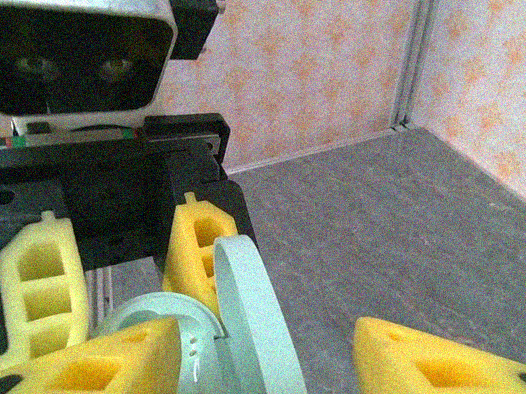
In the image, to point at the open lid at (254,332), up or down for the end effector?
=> up
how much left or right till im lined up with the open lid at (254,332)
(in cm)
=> left 0.3
